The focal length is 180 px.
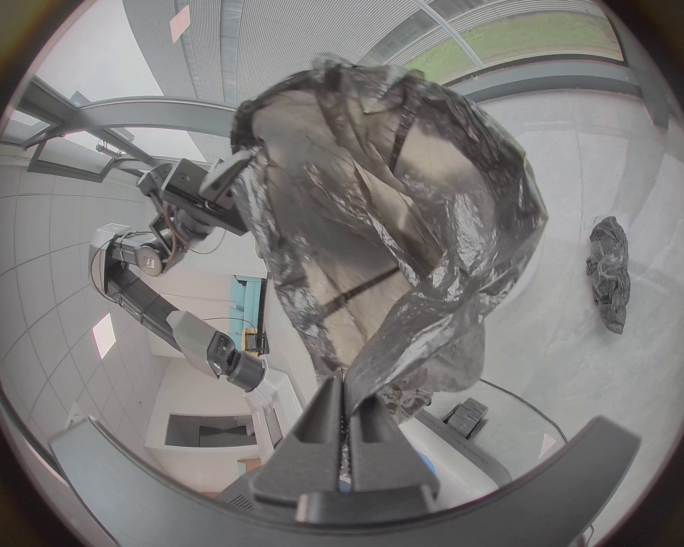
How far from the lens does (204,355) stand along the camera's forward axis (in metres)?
0.302

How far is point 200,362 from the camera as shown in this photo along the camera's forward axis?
0.992 feet

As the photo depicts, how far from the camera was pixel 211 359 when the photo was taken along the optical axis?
1.022 feet
